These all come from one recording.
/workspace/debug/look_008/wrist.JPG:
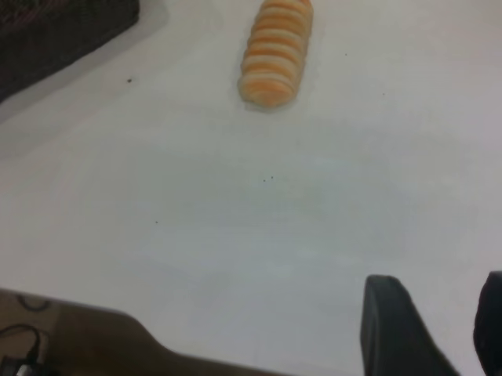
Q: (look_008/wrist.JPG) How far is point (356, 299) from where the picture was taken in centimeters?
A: 42.1
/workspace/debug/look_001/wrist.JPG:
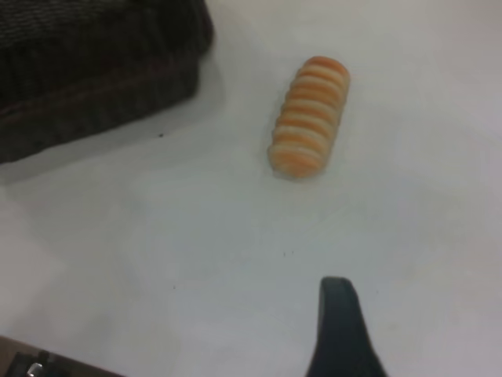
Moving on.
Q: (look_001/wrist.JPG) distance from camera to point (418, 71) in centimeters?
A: 56.3
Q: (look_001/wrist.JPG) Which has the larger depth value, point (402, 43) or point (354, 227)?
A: point (402, 43)
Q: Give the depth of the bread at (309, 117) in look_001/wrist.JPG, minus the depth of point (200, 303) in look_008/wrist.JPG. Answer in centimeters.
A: 6.4
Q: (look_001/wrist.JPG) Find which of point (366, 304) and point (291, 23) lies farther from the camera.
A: point (291, 23)
